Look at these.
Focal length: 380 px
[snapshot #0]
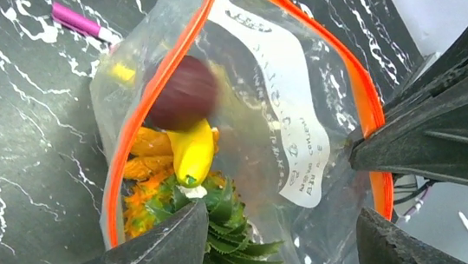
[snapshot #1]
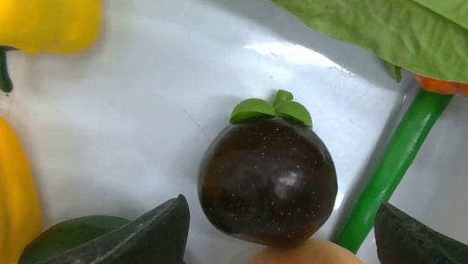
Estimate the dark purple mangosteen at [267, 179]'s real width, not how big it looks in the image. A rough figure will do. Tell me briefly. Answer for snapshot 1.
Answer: It's about 6 cm across.
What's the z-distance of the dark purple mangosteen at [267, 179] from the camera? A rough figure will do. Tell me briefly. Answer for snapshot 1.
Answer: Roughly 15 cm from the viewpoint.
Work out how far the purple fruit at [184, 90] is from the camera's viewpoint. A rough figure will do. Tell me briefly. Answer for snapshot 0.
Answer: Estimated at 24 cm.
